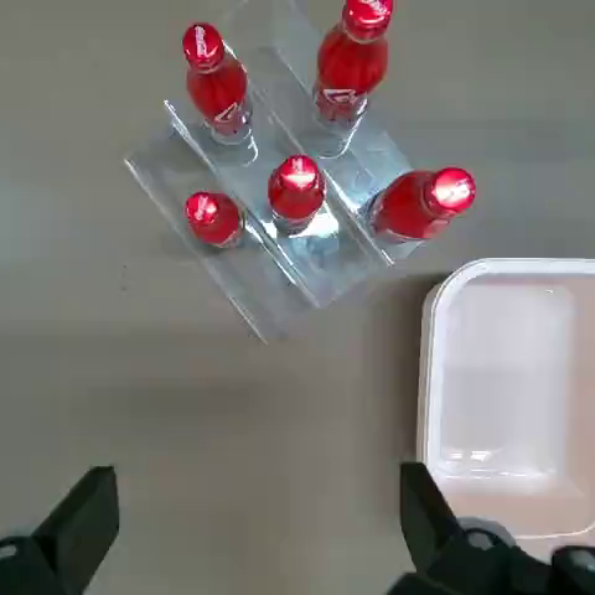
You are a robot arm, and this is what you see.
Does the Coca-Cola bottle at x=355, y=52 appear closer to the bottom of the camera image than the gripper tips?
No.
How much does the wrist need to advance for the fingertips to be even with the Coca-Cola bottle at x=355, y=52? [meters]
About 0.192 meters.
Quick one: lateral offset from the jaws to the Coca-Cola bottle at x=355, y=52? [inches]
Roughly 2.1 inches right.
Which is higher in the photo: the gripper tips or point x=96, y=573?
The gripper tips are higher in the photo.
